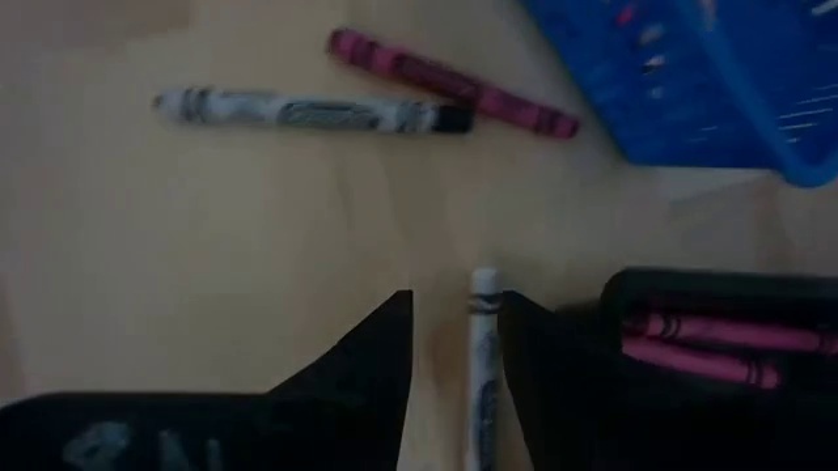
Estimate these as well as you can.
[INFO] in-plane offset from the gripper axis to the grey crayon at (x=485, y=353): right: 10 millimeters, down: 24 millimeters
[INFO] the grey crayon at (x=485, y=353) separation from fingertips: 30 millimeters
